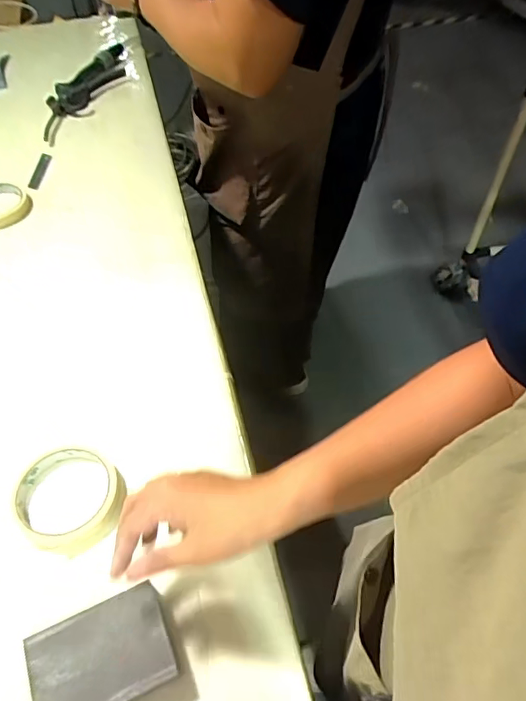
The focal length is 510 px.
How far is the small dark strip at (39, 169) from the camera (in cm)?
78.9
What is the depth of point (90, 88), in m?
0.900
